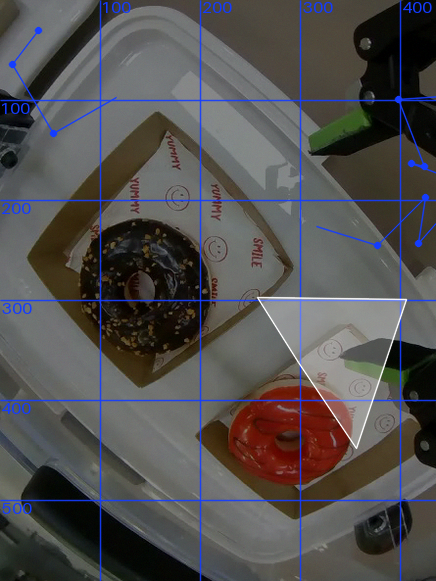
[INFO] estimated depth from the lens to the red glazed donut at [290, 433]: 25.3 centimetres
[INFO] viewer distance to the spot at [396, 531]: 23.0 centimetres
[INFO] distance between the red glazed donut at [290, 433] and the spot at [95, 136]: 26.3 centimetres
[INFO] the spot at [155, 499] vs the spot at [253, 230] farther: The spot at [155, 499]
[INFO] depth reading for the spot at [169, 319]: 22.4 centimetres
